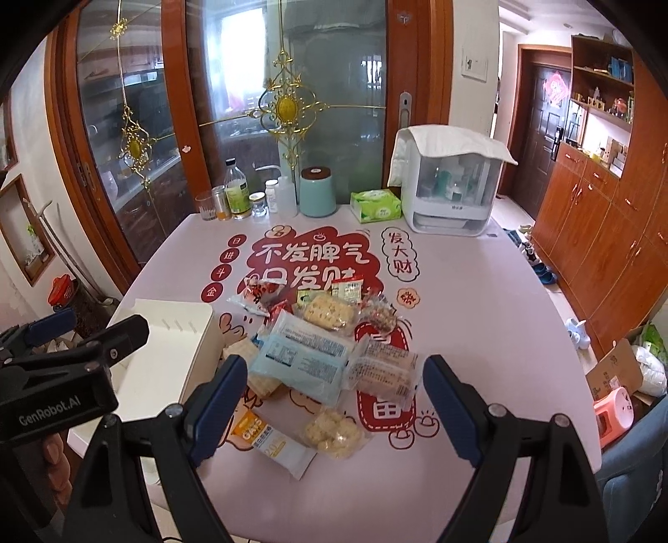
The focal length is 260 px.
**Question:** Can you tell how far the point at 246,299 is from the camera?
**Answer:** Somewhere near 45.5 cm.

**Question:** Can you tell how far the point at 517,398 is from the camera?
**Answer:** Somewhere near 34.3 cm.

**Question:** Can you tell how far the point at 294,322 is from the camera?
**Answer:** Somewhere near 43.1 cm.

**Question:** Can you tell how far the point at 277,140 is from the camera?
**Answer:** Somewhere near 69.3 cm.

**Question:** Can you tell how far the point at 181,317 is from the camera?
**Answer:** Somewhere near 43.3 cm.

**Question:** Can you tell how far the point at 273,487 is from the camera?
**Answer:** Somewhere near 27.3 cm.

